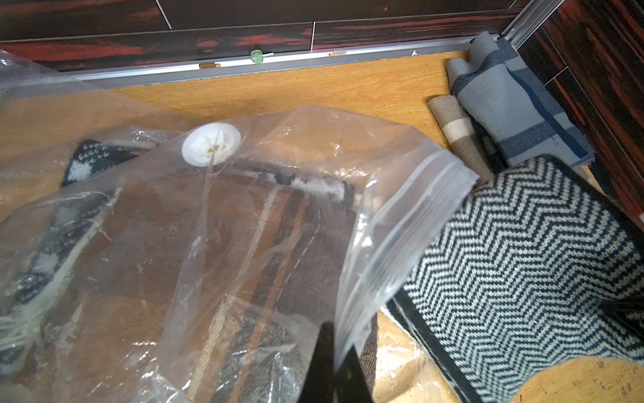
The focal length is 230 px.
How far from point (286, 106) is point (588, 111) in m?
0.612

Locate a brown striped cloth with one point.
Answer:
[279, 244]

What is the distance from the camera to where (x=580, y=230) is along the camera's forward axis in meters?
0.102

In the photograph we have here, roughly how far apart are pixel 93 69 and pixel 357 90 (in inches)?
16.58

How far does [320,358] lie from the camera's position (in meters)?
0.073

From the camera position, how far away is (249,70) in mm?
394

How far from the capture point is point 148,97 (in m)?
0.349

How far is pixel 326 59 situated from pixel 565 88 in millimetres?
522

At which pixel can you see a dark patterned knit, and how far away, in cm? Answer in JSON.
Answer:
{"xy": [88, 157], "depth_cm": 23.7}

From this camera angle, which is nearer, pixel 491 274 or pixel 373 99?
pixel 491 274

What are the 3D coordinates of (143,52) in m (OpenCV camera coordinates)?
(-0.282, -0.215, 0.343)

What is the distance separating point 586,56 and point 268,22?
0.615 m

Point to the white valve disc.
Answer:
(210, 143)

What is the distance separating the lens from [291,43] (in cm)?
40.8

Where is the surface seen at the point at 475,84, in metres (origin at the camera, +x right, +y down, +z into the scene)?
(0.266, -0.200, 0.406)

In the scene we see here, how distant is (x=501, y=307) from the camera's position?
0.121m

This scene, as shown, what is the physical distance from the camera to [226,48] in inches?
14.95

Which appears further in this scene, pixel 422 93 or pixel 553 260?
pixel 422 93

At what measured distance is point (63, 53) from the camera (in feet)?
1.031

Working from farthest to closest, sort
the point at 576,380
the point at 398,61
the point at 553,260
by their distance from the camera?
the point at 398,61
the point at 576,380
the point at 553,260
